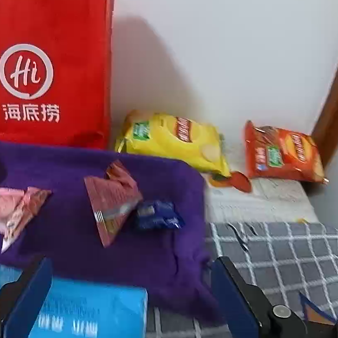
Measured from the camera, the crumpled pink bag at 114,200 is 29.2 centimetres away.
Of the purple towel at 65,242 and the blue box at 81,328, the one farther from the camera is the purple towel.
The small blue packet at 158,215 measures 5.3 centimetres across.
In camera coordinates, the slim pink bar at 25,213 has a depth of 29.3 centimetres.
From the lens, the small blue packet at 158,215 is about 31.3 centimetres away.
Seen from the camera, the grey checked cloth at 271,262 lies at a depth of 29.4 centimetres.
